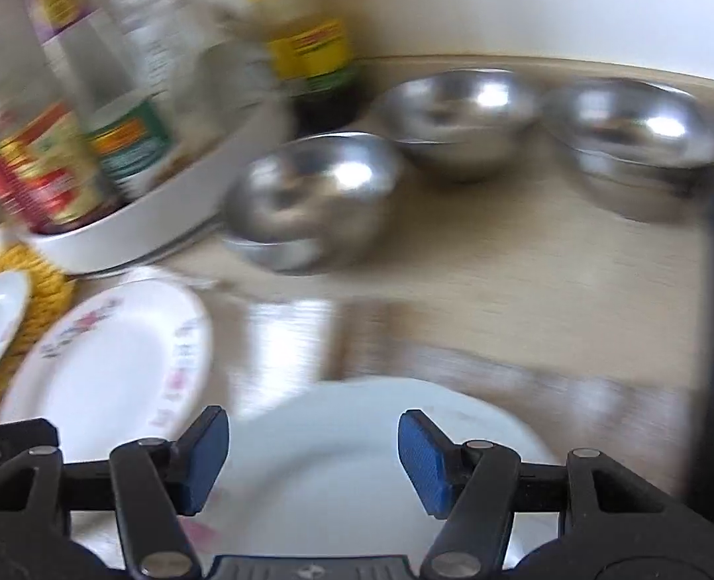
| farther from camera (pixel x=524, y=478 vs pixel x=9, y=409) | Pixel x=9, y=409 |
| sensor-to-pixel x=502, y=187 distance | 12.3 in |
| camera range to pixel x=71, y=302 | 14.1 in |
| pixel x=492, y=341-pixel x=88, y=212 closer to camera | Pixel x=492, y=341 |
